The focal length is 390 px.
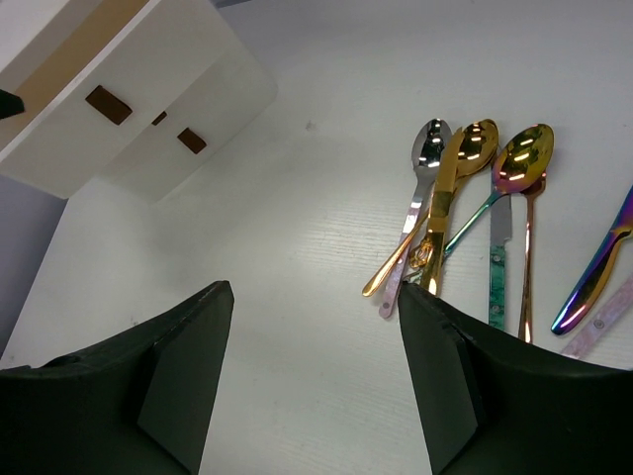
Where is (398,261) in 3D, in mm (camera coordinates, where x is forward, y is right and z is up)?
(387, 84, -25)

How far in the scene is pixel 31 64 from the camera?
38.0cm

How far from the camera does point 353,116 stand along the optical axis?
48.0 cm

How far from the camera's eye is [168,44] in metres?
0.356

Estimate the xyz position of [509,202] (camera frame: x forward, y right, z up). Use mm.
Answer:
(363, 184, 32)

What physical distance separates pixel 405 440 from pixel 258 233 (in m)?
0.277

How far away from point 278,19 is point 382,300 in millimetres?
481

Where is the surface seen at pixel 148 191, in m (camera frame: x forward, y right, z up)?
(0.569, -0.240, 0.065)

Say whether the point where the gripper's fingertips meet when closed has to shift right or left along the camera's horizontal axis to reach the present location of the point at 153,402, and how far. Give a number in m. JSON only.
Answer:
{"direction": "left", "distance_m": 0.034}

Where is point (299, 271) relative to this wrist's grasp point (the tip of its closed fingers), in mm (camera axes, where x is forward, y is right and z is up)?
(292, -16, -19)

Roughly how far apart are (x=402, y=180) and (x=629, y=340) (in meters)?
0.238

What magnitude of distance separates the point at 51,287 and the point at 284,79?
0.509 meters

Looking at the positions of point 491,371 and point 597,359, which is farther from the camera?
point 597,359

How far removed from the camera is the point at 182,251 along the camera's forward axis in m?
0.534

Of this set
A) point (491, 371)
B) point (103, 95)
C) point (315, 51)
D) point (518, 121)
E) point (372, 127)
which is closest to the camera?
point (491, 371)

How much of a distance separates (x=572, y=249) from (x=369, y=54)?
0.336 m

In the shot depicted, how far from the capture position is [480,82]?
16.52 inches

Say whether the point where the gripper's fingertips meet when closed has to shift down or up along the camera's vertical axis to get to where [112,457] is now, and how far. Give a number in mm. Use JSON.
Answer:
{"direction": "down", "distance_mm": 19}

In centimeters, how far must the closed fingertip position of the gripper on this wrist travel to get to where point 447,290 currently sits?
25.0

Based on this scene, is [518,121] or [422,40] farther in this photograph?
[422,40]

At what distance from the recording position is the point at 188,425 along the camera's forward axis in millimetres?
102

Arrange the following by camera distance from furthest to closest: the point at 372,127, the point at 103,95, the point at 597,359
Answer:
the point at 372,127 → the point at 103,95 → the point at 597,359

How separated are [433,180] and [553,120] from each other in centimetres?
12.4

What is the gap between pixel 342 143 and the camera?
0.474 meters

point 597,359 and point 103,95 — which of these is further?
point 103,95

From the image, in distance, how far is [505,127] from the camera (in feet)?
1.279

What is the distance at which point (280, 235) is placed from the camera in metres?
0.470
